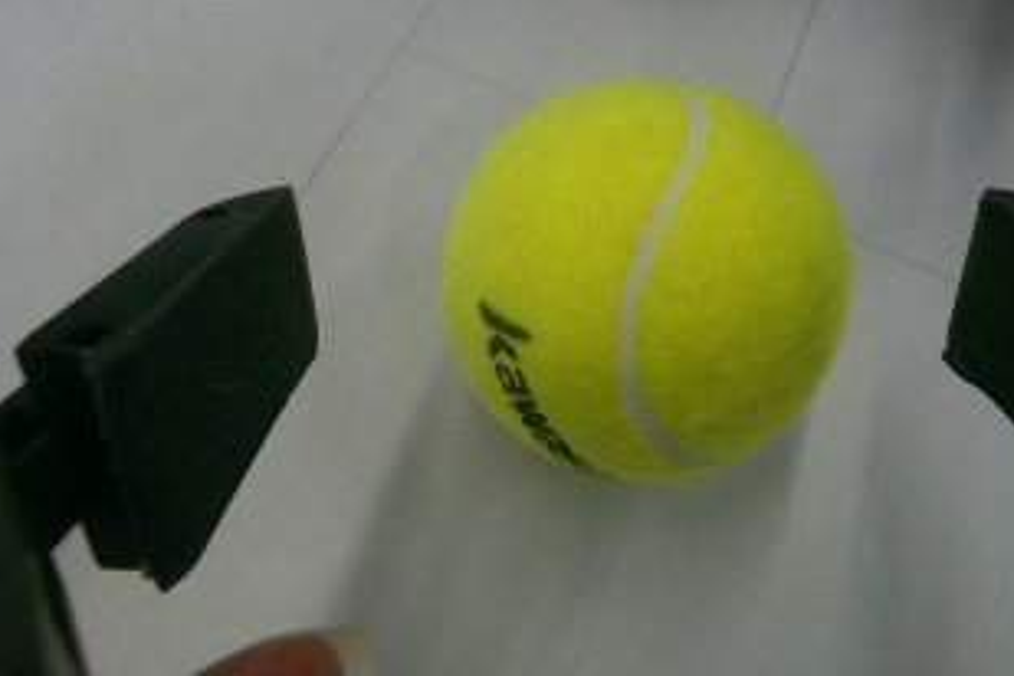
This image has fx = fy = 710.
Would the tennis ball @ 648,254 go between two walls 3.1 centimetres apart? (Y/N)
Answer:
N.
